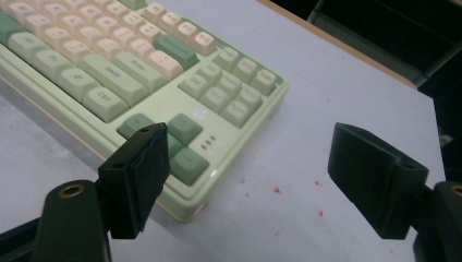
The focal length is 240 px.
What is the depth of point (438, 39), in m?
1.255
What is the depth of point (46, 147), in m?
0.146
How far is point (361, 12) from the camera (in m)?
1.365
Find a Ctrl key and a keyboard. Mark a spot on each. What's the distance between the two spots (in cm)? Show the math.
Ctrl key: at (102, 103), depth ~ 14.4 cm
Keyboard: at (114, 63), depth ~ 17.3 cm
Offset across the image ~ 3.3 cm
Depth offset = 17.3 - 14.4 = 2.9 cm
Straight-line distance = sqrt(offset across the image**2 + depth offset**2) = sqrt(3.3**2 + 2.9**2) = 4.4 cm
